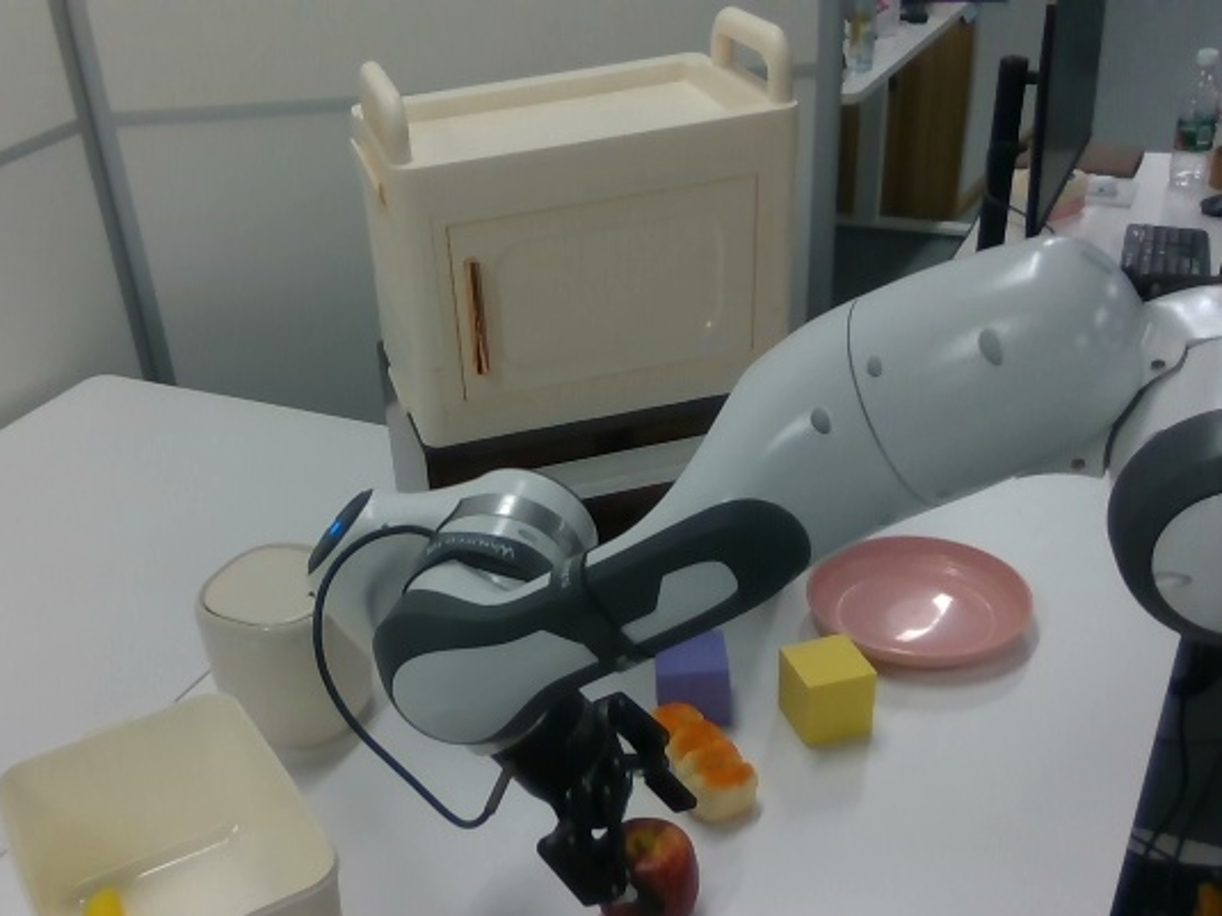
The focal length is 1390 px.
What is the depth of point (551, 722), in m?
0.904
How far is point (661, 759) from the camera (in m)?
0.996
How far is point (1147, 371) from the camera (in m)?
0.611
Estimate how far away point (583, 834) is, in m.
0.951
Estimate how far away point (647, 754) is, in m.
0.981
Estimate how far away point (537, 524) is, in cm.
79.9
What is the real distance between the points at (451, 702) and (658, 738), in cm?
30.2
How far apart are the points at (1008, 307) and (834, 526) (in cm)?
12.9
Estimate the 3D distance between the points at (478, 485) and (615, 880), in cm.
29.3
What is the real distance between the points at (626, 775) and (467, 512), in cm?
26.2
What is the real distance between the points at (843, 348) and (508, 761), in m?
0.386
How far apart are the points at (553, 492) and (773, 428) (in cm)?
18.7
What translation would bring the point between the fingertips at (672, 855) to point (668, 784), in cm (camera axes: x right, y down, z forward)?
-0.1, -4.7, 1.8
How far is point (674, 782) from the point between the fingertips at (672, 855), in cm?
5.1
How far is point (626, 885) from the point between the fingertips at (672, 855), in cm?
6.6
